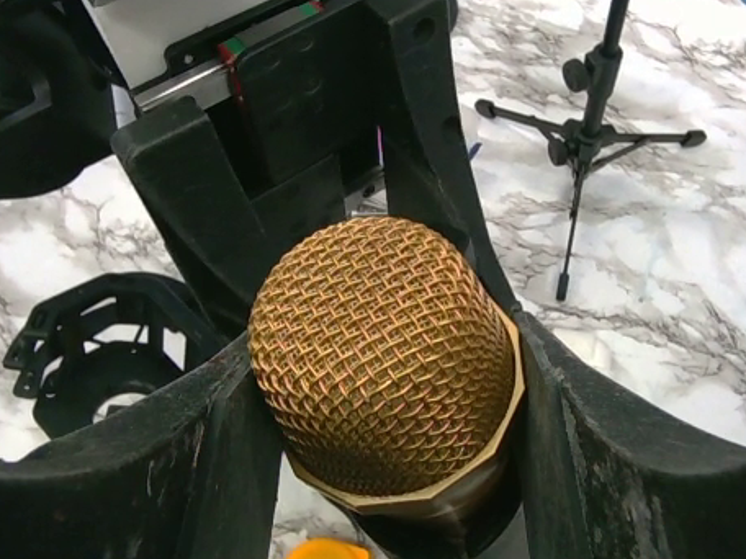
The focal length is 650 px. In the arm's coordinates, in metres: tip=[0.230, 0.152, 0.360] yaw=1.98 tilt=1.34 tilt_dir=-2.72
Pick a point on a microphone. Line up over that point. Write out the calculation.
Microphone: at (385, 352)
Going straight down, the gripper lands at: (401, 325)
Gap right in the image ≈ 0.002 m
Gap up in the image ≈ -0.020 m
Image right, in the arm's axes = (cos(yaw), sin(yaw)) = (cos(1.98), sin(1.98)) = (-0.398, 0.917)
Image up, in the arm's axes = (-sin(yaw), cos(yaw)) = (-0.917, -0.398)
Move = gap right × image right + gap up × image up = 0.002 × (-0.398, 0.917) + (-0.020) × (-0.917, -0.398) = (0.018, 0.010) m
Goal = tip + move = (0.230, 0.152) + (0.018, 0.010) = (0.248, 0.162) m
Length of the move = √(0.018² + 0.010²) = 0.021 m
Lined up already (within 0.02 m)? 0.021 ≥ 0.02, so no
